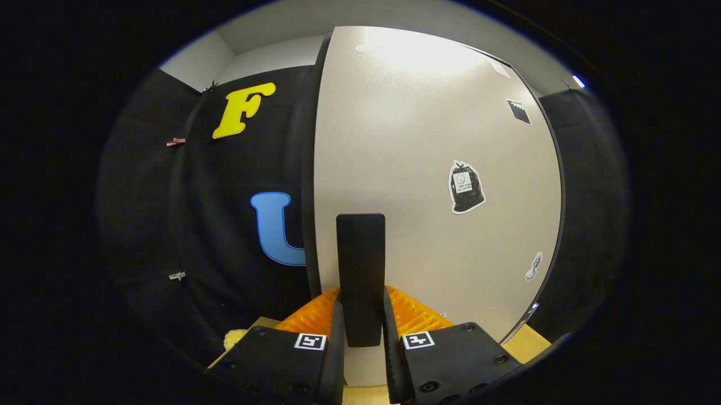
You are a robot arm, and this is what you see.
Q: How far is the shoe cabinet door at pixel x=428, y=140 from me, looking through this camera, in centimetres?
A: Roughly 14.8 centimetres.
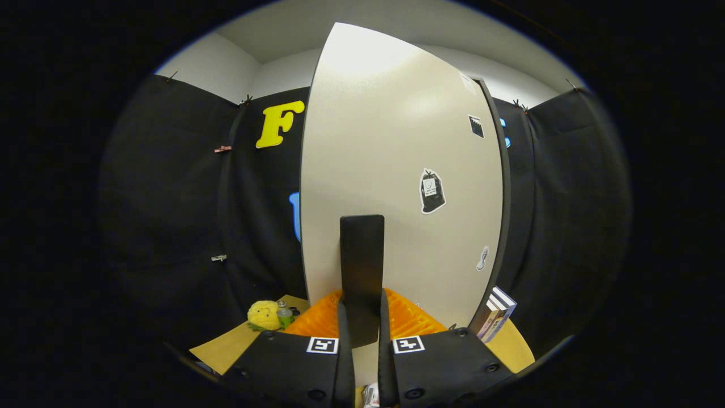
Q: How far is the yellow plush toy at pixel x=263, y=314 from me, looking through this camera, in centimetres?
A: Roughly 52.4 centimetres.
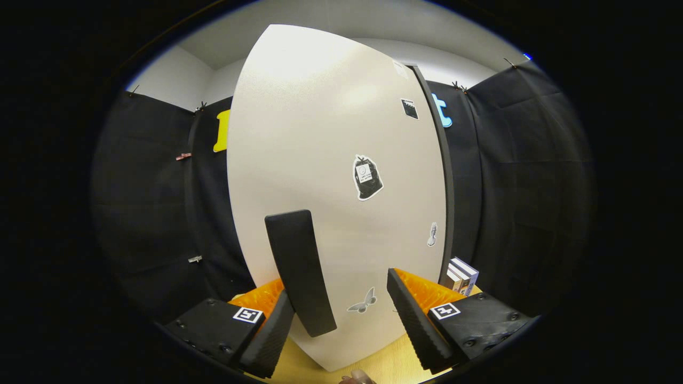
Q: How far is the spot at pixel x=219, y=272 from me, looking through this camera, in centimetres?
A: Roughly 75.5 centimetres.
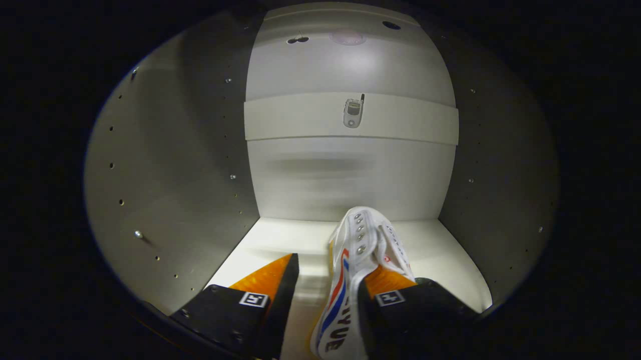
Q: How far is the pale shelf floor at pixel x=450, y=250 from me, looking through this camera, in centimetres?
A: Roughly 16.7 centimetres.
